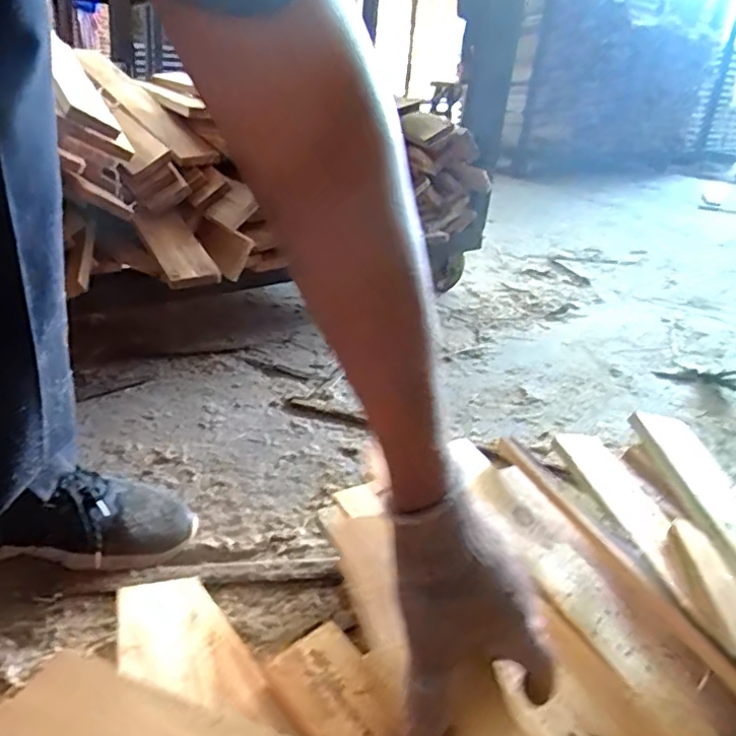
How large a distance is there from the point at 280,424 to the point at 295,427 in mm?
22

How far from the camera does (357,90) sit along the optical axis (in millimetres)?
255

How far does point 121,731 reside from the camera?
0.351 m

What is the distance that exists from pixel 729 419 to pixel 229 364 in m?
0.850

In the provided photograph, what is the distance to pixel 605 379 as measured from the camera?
1.105m

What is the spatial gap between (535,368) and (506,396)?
13.4 centimetres

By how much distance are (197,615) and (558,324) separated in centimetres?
108.7

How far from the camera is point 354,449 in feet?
2.667

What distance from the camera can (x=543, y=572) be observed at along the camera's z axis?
22.77 inches

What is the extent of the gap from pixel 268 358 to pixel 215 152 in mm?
346

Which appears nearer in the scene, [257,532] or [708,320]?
[257,532]

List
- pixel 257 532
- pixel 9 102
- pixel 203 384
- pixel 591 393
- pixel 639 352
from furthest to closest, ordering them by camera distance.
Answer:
pixel 639 352
pixel 591 393
pixel 203 384
pixel 257 532
pixel 9 102

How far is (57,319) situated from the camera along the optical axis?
0.450m

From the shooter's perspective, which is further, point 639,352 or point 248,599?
point 639,352

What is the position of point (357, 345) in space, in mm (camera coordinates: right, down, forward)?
(-6, -13, 329)

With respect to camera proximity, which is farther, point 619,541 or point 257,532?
point 257,532

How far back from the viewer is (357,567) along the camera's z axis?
0.517m

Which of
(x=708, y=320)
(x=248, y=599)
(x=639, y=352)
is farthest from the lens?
(x=708, y=320)

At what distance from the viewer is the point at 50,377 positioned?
0.458 metres

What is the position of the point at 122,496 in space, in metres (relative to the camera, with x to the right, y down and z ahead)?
(-0.250, 0.131, 0.602)

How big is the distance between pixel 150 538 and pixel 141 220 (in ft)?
1.408

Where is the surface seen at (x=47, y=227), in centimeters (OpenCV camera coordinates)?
(-22.6, -9.9, 40.9)

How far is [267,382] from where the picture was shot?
3.121ft
